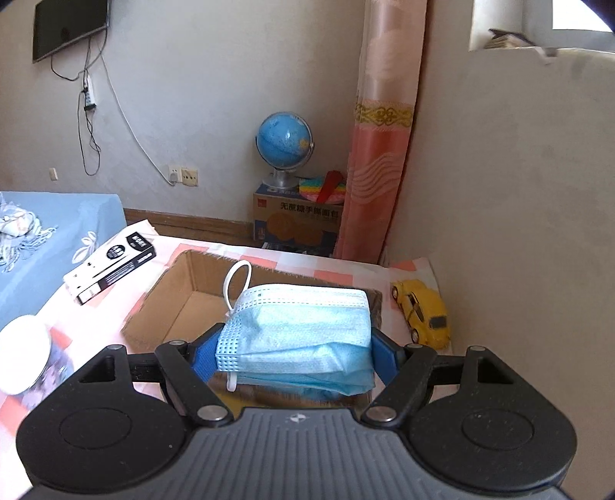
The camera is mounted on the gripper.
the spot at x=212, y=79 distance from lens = 0.98 meters
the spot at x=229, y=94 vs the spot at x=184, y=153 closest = the spot at x=229, y=94
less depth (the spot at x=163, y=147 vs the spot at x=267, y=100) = the spot at x=267, y=100
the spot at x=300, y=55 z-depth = 0.89 meters
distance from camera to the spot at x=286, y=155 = 0.96 meters
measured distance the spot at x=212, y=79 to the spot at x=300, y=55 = 0.38 meters
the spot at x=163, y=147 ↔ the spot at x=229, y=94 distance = 0.43 meters
